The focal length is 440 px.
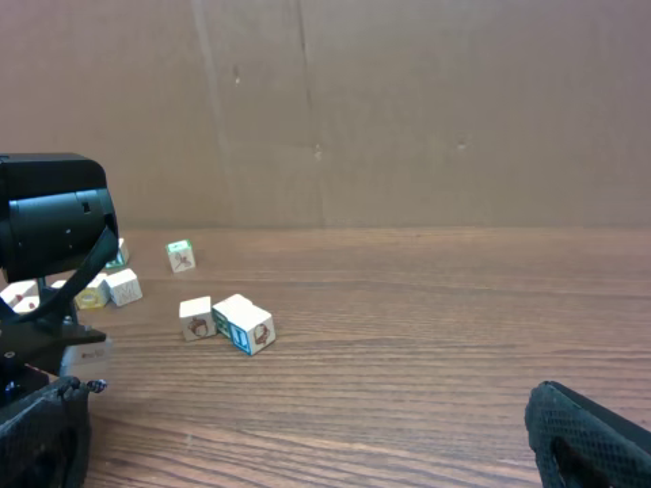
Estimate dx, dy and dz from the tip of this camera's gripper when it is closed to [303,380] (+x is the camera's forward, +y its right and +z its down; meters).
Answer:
(0.275, -0.017, 0.080)

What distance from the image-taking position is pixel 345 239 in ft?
2.018

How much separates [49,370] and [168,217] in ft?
1.521

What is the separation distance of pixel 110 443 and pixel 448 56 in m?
0.524

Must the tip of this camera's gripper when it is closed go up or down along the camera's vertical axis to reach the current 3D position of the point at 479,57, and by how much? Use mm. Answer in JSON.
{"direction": "up", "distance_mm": 254}

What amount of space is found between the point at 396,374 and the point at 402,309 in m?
0.095

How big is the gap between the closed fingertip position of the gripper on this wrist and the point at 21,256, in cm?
20.8

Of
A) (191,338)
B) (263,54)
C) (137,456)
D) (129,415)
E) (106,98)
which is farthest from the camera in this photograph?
(106,98)

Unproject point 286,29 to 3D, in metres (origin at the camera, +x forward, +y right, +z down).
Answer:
(0.552, -0.049, -0.272)

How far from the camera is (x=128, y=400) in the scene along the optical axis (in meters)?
0.367

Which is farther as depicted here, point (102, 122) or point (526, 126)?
point (102, 122)

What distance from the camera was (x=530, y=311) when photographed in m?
0.423

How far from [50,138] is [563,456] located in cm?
84.0

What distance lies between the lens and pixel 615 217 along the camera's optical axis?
55.8 cm

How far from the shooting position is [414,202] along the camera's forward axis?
2.007ft

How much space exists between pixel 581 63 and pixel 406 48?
0.196m

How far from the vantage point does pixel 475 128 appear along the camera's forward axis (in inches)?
21.73

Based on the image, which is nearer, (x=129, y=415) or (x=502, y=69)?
(x=129, y=415)

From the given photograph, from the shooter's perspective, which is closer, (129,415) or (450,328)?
(129,415)

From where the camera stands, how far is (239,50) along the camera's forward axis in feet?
1.895

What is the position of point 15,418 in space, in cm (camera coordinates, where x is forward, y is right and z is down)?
(7.3, -5.2, 2.9)

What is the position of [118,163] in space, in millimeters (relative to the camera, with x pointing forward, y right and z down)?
(705, -335, -131)

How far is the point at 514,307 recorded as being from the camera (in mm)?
430

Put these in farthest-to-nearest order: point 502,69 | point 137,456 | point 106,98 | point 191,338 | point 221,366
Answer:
1. point 106,98
2. point 502,69
3. point 191,338
4. point 221,366
5. point 137,456

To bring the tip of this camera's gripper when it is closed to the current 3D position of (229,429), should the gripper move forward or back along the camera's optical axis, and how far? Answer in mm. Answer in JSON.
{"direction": "forward", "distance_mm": 235}

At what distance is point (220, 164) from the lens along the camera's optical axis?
2.159ft

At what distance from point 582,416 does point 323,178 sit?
567 millimetres
